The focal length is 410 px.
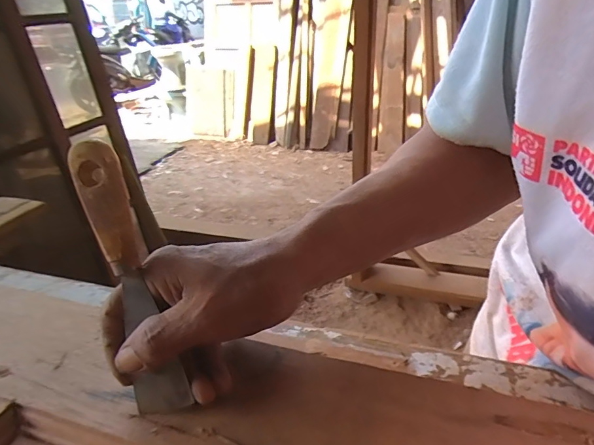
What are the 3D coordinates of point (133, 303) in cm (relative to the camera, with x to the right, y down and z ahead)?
(-10.3, 5.1, 25.8)

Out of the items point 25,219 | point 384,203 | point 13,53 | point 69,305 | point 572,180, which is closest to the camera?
point 572,180

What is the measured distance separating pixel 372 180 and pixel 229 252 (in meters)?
0.12

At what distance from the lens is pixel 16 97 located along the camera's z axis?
1364 millimetres

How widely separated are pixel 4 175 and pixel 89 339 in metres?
1.19

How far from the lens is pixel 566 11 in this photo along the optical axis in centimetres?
18.7

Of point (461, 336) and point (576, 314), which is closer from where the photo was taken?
point (576, 314)

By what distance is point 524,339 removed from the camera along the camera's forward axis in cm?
39.7

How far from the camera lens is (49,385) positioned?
27.8cm

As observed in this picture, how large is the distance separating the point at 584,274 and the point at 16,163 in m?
1.49

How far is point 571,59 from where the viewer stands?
0.641 ft

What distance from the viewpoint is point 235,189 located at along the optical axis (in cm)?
265.1

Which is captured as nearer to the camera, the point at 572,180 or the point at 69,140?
the point at 572,180

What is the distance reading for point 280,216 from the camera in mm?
2326

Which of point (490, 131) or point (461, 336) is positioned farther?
point (461, 336)

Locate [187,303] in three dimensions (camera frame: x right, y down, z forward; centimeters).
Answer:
(-6.4, 4.8, 24.1)

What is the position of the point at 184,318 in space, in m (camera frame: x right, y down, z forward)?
(-0.064, 0.055, 0.235)

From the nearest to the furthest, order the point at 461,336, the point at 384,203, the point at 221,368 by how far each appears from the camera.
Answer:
1. the point at 221,368
2. the point at 384,203
3. the point at 461,336

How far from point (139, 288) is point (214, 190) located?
8.028ft

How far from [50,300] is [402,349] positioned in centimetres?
30.8

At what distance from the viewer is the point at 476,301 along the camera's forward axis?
1.58 m

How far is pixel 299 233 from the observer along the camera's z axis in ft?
0.89

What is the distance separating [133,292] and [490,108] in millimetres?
268
